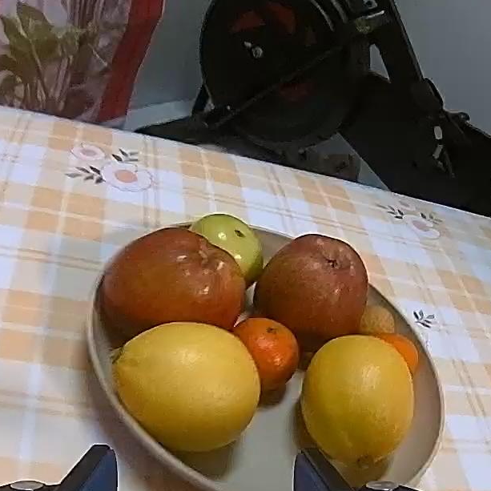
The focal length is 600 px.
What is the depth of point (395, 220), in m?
0.508
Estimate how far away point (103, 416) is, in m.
0.276
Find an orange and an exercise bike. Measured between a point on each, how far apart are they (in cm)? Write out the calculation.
Orange: at (275, 348), depth ≈ 29.1 cm
Exercise bike: at (287, 34), depth ≈ 128.4 cm
Offset across the image ≈ 70.2 cm
Depth offset = 128.4 - 29.1 = 99.3 cm
Total distance = sqrt(offset across the image^2 + depth offset^2) = sqrt(70.2^2 + 99.3^2) = 121.6 cm
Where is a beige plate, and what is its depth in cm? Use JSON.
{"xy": [252, 471], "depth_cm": 27.1}
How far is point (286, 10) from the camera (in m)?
1.265
